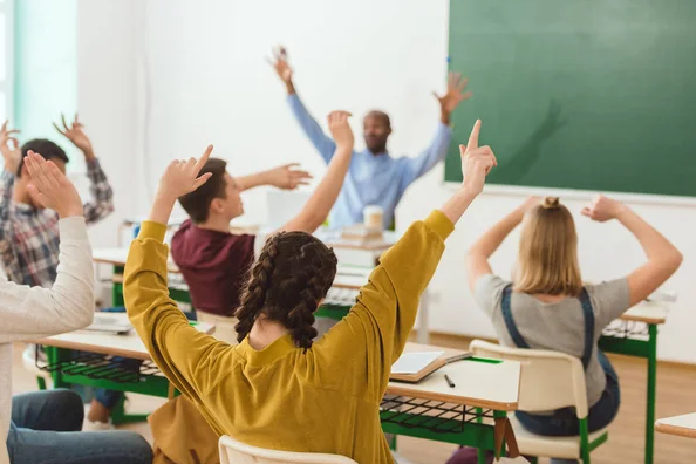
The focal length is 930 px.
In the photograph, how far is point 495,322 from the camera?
3.02 m

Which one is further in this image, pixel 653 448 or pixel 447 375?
pixel 653 448

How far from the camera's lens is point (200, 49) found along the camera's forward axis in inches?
262

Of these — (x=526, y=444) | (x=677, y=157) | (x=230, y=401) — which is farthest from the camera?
(x=677, y=157)

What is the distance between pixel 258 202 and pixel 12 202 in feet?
9.93

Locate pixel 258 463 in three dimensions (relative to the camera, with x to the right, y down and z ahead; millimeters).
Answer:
(-171, 442, 1775)

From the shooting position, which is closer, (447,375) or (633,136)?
(447,375)

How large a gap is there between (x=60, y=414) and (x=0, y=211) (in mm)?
1078

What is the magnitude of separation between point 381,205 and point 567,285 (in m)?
2.76

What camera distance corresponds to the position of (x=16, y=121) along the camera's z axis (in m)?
6.44

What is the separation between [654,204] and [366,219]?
1.65 meters

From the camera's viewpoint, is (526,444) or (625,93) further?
(625,93)

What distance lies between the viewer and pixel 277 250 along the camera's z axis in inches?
69.0

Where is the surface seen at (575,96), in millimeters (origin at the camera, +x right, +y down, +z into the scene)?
(1320, -784, 5381)

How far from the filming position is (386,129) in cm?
556

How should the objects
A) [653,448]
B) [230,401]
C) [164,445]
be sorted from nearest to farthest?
[230,401] → [164,445] → [653,448]

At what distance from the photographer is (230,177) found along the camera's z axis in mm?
3007

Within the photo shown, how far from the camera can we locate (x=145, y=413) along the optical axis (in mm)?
4311

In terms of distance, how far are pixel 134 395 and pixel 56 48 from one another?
2854 mm

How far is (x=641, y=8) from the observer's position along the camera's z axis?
16.9 feet

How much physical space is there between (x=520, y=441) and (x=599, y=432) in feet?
0.93

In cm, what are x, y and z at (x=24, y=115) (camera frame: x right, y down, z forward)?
(-225, -81, 646)

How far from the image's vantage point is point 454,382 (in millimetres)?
2412
